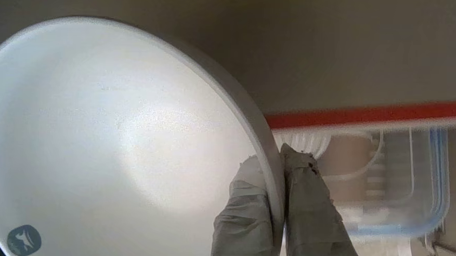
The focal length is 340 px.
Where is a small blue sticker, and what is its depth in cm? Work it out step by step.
Pixel: (24, 238)
Opposite edges: (18, 227), (29, 254)
Span in pixels = √((29 − 18)² + (254 − 227)²) = 29 px
True span ≈ 1.2 cm
Distance from the camera = focal length × true span ÷ span in pixels = 340 × 1.2 ÷ 29 = 14.1 cm
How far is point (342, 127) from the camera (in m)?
0.181
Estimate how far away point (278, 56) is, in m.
0.192
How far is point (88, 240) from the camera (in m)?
0.154
